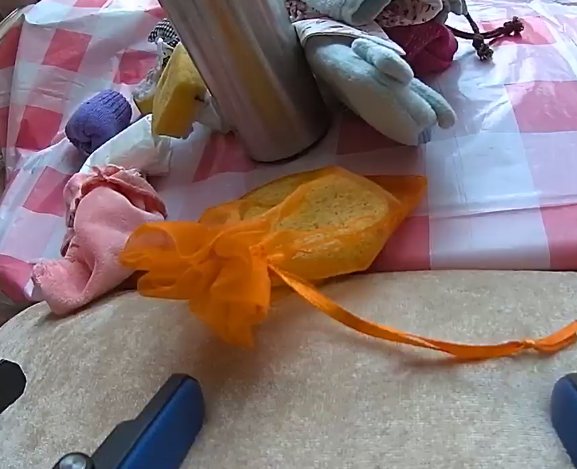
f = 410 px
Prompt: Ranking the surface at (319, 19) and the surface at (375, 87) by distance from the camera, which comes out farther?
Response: The surface at (319, 19)

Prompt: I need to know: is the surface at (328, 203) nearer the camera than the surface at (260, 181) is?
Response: Yes

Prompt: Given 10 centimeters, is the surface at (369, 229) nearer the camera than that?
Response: No

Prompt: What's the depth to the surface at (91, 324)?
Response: Roughly 19.7 centimeters

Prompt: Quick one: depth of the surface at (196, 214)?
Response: Roughly 27.2 centimeters

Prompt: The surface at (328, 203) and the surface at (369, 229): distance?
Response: Roughly 2.0 centimeters

